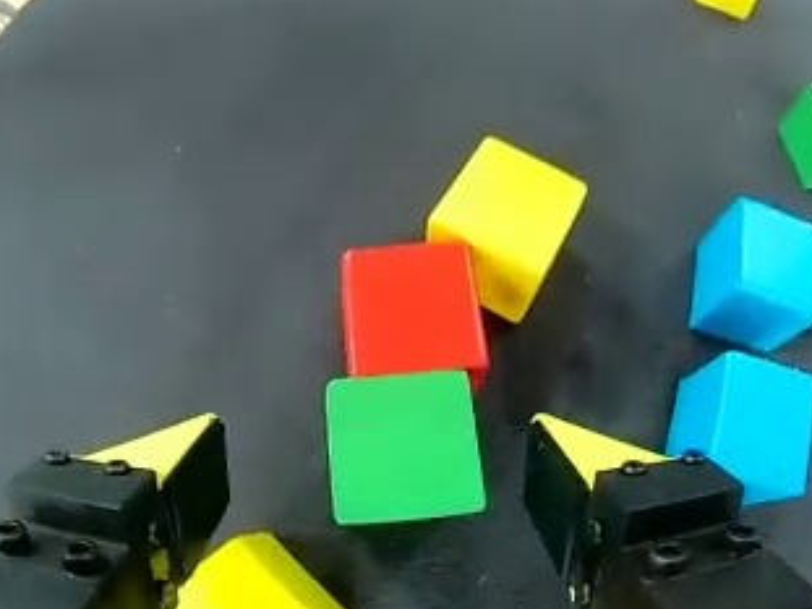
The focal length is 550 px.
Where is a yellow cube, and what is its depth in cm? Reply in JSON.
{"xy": [507, 223], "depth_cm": 12.9}
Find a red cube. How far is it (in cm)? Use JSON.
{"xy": [413, 309], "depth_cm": 11.9}
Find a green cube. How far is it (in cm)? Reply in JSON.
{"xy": [403, 443], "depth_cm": 10.4}
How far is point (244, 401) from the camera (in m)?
0.138
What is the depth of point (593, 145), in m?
0.180
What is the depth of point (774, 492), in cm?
9.5
